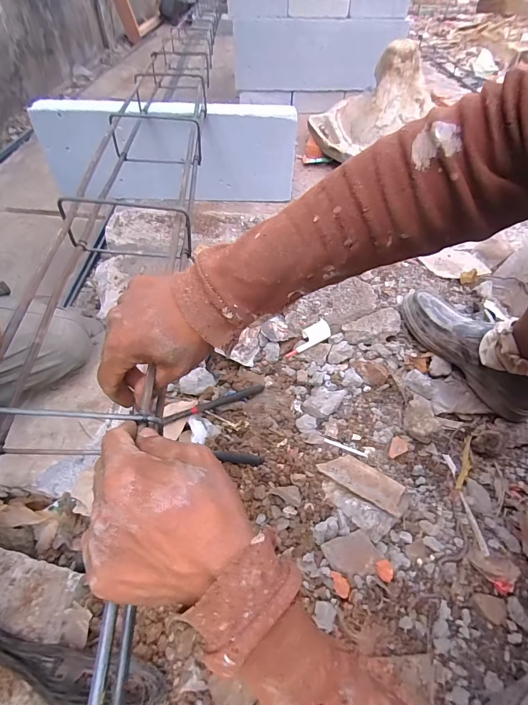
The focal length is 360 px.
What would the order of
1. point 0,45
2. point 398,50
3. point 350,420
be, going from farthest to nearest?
point 0,45 > point 398,50 > point 350,420

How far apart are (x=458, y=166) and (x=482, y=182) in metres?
0.019

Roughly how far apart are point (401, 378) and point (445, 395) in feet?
0.232

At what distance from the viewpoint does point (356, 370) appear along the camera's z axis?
1.923ft

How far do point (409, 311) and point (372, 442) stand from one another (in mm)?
265

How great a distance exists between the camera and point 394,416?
0.545 meters

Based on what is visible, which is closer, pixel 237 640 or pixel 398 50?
pixel 237 640

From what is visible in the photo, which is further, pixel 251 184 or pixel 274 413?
pixel 251 184

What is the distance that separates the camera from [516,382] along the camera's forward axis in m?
0.531

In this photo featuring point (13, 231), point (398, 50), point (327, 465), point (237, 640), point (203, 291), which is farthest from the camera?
point (13, 231)

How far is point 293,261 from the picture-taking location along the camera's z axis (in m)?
0.251

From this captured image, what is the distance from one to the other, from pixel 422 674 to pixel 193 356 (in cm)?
36.8

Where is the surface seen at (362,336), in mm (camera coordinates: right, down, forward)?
(174, -28, 628)

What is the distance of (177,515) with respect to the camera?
0.622ft

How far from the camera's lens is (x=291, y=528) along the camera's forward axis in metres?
0.429

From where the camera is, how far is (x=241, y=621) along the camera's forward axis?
17.4 cm

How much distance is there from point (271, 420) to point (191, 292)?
31.6 cm

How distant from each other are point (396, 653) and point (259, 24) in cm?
171.1

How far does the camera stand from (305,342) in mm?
624

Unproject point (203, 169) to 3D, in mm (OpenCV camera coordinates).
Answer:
(-149, -454, 884)

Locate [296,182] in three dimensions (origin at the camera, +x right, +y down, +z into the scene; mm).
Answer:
(94, -490, 1029)

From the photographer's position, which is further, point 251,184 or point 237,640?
point 251,184

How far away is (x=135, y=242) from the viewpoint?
0.856 m
